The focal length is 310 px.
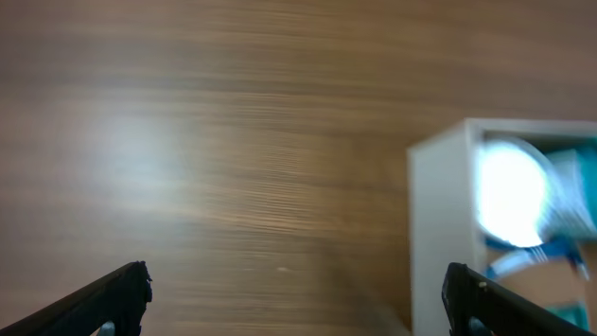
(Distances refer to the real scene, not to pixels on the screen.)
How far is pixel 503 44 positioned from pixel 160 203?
1.367ft

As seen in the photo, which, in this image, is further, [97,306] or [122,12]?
[122,12]

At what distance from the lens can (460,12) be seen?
35.5cm

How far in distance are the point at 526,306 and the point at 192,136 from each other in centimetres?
29.6

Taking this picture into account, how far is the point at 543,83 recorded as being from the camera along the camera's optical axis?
35.0cm

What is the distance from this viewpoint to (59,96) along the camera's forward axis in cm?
30.6

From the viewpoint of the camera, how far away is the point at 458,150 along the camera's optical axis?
0.776ft

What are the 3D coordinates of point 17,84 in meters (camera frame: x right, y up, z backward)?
(-0.283, 0.084, -0.305)

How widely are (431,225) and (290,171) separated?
0.460 feet

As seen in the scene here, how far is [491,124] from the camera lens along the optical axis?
22.7 centimetres

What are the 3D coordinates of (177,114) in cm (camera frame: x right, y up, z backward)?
(-12.3, 5.4, -31.2)

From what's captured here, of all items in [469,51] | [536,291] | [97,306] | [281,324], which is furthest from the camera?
[469,51]

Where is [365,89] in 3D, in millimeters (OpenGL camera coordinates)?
(72, 85, -332)

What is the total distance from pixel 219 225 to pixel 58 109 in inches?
7.89

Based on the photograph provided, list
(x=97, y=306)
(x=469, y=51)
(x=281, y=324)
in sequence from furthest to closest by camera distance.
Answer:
(x=469, y=51), (x=281, y=324), (x=97, y=306)

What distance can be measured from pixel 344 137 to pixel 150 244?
0.717ft

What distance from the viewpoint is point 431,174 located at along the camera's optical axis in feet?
0.908

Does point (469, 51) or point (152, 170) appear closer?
point (152, 170)

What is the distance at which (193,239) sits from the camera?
29.5 centimetres

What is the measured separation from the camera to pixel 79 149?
0.300 m

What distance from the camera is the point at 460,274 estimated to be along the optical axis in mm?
86

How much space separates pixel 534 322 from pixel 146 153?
0.317m

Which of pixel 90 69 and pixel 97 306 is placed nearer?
pixel 97 306
